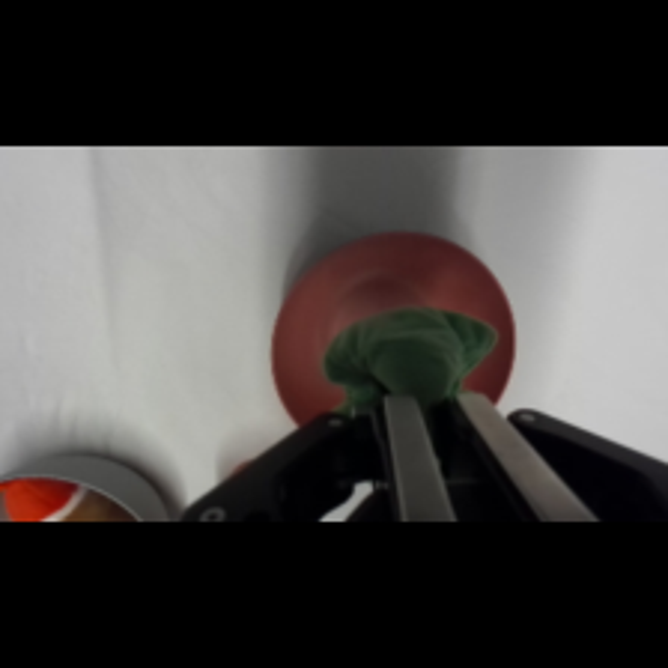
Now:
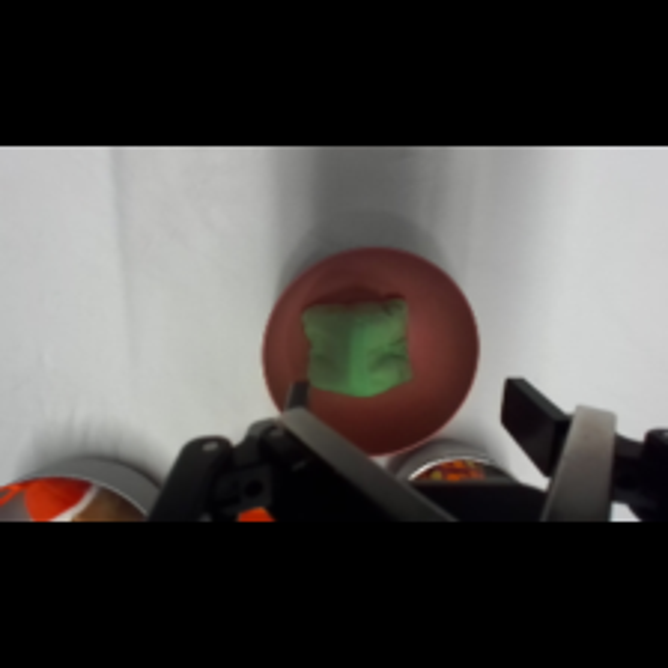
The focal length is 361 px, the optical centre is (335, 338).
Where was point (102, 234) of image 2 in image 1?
[89, 206]
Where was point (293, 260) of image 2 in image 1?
[306, 244]
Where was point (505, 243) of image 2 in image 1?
[544, 231]
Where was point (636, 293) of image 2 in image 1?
out of view
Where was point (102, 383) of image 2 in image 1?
[91, 373]
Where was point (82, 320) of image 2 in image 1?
[67, 304]
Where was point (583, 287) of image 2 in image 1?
[626, 284]
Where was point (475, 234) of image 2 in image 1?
[512, 220]
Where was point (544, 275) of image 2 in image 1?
[584, 270]
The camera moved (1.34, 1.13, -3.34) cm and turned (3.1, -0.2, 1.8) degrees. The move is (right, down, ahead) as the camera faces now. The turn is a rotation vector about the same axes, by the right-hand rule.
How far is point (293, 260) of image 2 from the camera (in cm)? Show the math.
Same point in image 1: (306, 244)
Lens distortion: small
Corrected for the turn = (306, 244) rotated by (-3.1, 0.2, -1.8) degrees = (305, 266)
Shift in x = 305 - 293 = 12 px
Pixels from centre = 305 - 335 = -30 px
Depth = (focal length * move right - pixels from centre * move ahead) / shift = (361 * 1.34 - (-30) * (-3.34)) / 12 = (483.74 - 100.2) / 12 = 383.54 / 12 = 32.0 cm
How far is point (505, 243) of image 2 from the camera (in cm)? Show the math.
Same point in image 1: (544, 231)
Lens distortion: small
Corrected for the turn = (544, 231) rotated by (-3.1, 0.2, -1.8) degrees = (539, 245)
Shift in x = 539 - 505 = 34 px
Pixels from centre = 539 - 335 = 204 px
Depth = (focal length * move right - pixels from centre * move ahead) / shift = (361 * 1.34 - 204 * (-3.34)) / 34 = (483.74 - (-681.36)) / 34 = 1165.1 / 34 = 34.3 cm
